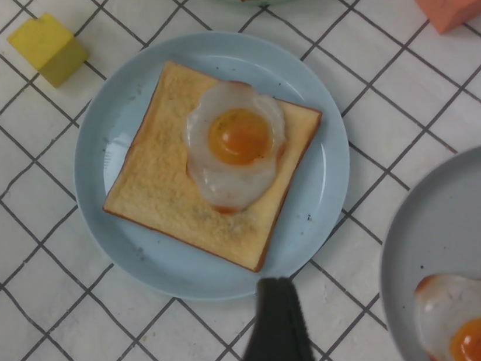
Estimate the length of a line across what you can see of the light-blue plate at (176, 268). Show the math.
True span ≈ 18.7 cm
Opposite edges: (87, 226), (334, 104)
Span in pixels = √((334 - 87)² + (226 - 104)²) = 275 px
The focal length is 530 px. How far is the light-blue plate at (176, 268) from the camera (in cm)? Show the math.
Distance = focal length · true span / span in pixels = 530 · 18.7 / 275 = 36.0 cm
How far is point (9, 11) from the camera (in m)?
0.42
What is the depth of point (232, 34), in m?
0.38
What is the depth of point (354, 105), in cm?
37.5
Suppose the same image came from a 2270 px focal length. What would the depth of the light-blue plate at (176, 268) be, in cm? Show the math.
Distance = focal length · true span / span in pixels = 2270 · 18.7 / 275 = 154.4 cm
